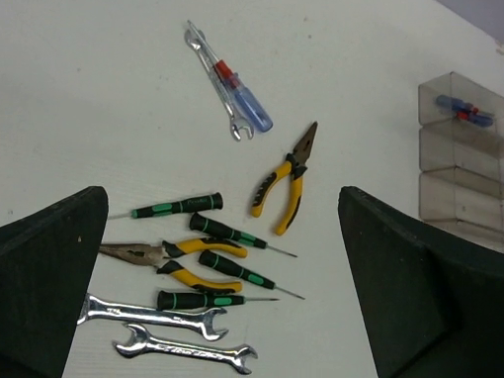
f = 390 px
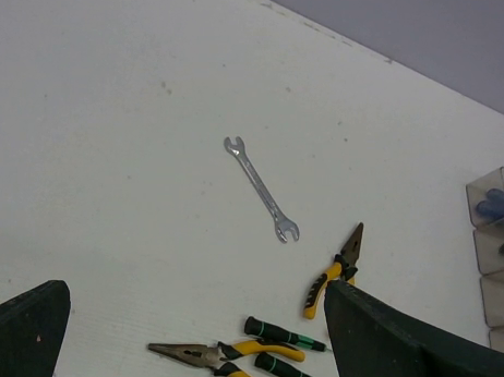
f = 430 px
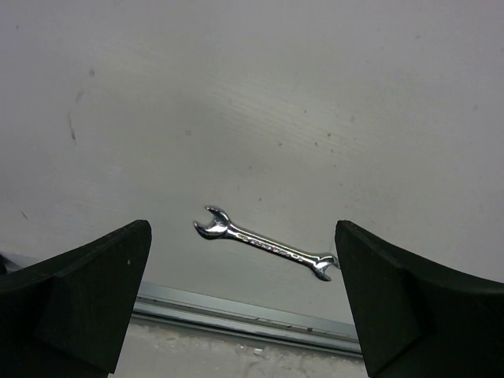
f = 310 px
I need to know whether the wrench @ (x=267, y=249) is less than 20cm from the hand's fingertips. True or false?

true

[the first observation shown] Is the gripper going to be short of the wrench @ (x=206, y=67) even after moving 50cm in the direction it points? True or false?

false

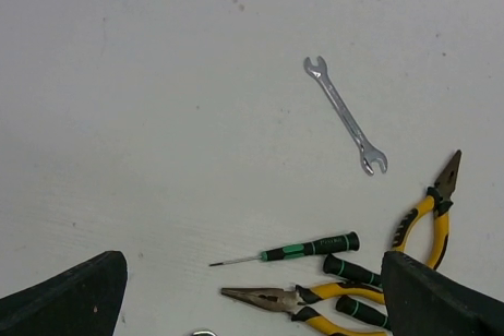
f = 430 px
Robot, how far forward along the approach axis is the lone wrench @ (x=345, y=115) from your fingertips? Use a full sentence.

To be level with the lone wrench @ (x=345, y=115), the gripper must still advance 29.2cm.

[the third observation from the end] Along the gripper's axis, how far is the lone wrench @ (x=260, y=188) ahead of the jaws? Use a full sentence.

The remaining forward travel before the fingers are even with the lone wrench @ (x=260, y=188) is 29.1cm.

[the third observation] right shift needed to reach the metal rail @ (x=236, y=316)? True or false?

false

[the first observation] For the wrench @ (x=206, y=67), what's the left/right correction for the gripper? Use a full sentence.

Measured sideways from the fingers, the position of the wrench @ (x=206, y=67) is 3.0cm to the left.

